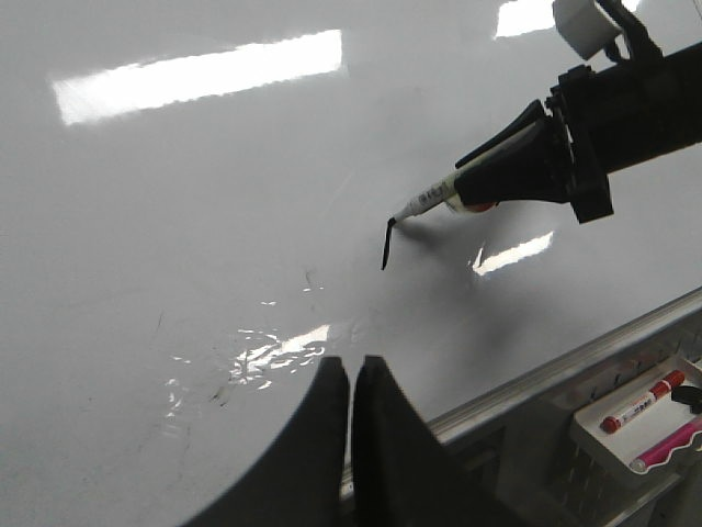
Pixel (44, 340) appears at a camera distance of 30 cm.
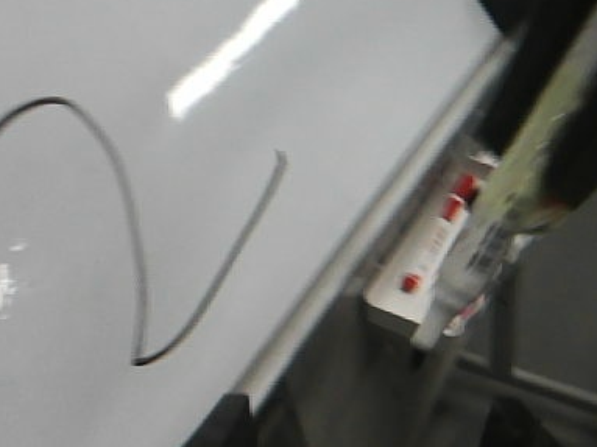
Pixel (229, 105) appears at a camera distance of 44 cm.
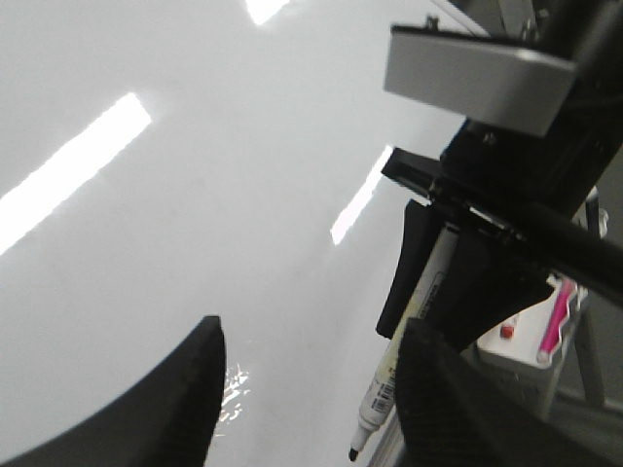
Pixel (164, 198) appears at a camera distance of 41 cm.
